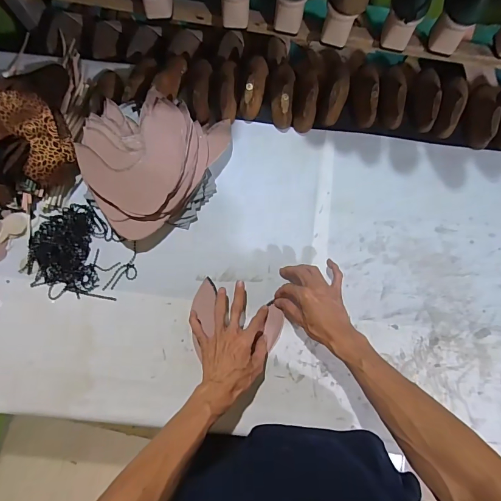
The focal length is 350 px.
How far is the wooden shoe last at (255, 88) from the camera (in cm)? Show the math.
Edges: (260, 55), (245, 120)
Physical span ~ 13.1 cm
Span in pixels = sqrt((260 - 245)**2 + (120 - 55)**2) = 67 px
Distance from the camera = focal length * physical span / span in pixels = 350 * 13.1 / 67 = 68.4 cm
